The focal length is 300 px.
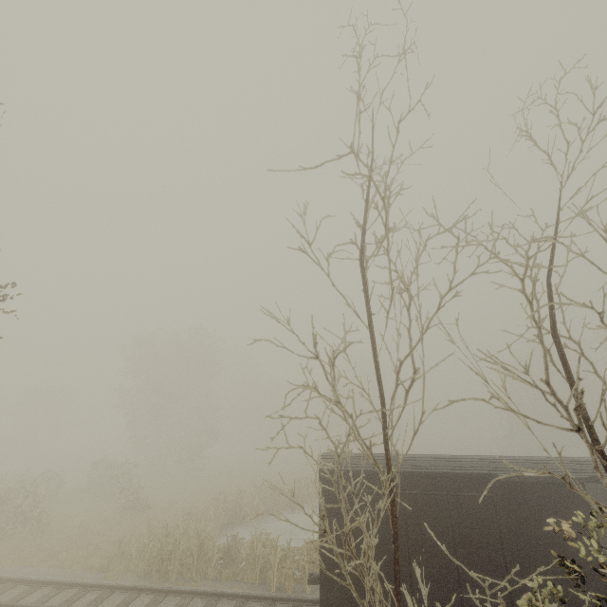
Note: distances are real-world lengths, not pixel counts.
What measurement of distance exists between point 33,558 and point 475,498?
20.0 m

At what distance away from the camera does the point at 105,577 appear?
1273 cm

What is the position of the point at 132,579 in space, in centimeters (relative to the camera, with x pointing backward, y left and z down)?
(-1280, 722, 1166)

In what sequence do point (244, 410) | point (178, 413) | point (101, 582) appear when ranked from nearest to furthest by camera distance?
point (101, 582) < point (178, 413) < point (244, 410)

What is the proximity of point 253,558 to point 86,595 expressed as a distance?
6243mm

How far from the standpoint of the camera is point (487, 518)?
356 inches

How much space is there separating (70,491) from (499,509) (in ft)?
111

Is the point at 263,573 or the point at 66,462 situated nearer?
the point at 263,573

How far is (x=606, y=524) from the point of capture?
4090mm

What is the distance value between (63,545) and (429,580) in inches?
740

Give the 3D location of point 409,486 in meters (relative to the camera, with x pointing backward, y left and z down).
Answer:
(-9.55, -3.33, 5.74)

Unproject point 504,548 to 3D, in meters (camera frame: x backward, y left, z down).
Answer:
(-8.74, -5.78, 7.06)

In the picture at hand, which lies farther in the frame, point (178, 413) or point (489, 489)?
point (178, 413)

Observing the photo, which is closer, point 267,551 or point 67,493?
point 267,551

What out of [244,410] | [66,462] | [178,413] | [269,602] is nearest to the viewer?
[269,602]

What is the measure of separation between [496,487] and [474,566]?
7.39 ft

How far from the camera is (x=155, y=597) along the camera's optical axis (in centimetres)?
1120
